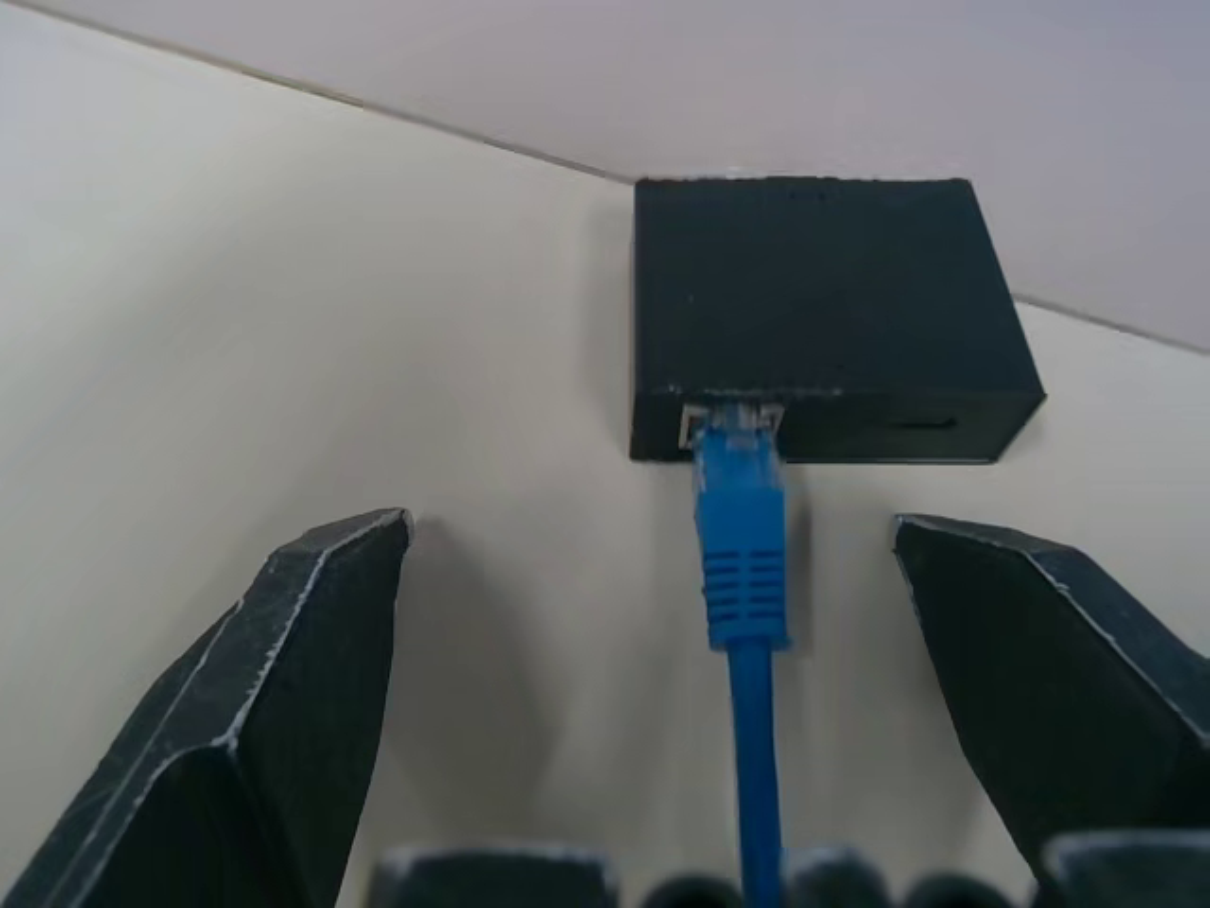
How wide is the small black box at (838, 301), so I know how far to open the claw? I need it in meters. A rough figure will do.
0.05
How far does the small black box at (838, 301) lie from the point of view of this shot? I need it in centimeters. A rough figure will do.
10
